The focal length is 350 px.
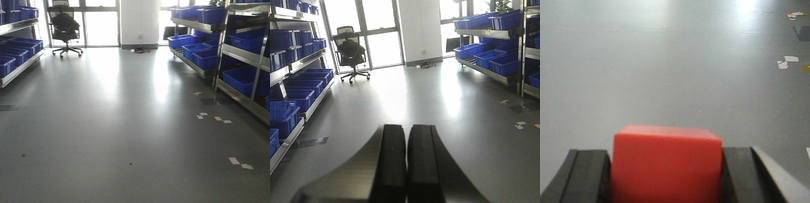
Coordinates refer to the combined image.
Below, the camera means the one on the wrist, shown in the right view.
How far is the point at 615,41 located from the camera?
203.3cm

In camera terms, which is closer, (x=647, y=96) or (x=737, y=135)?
(x=737, y=135)

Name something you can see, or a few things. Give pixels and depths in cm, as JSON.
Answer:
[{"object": "red cube", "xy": [666, 187], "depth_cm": 10.7}]

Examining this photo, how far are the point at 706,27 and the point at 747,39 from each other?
270 mm

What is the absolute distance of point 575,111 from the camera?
159.1 centimetres

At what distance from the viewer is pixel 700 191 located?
0.109 m

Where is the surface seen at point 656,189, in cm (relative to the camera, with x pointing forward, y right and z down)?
(10.7, -0.6, 2.6)

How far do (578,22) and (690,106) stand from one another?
105.9cm

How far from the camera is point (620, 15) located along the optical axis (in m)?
2.271

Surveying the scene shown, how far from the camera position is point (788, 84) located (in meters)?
1.720

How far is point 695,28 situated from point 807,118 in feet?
2.954

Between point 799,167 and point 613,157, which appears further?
point 799,167

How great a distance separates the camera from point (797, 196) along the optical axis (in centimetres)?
8.9

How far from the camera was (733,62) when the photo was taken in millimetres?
1860

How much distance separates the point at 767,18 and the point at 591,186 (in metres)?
2.271

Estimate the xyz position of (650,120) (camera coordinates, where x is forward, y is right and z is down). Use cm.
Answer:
(154.6, -10.9, 8.6)

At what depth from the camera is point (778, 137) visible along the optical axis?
4.816 feet

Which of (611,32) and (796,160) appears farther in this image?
(611,32)
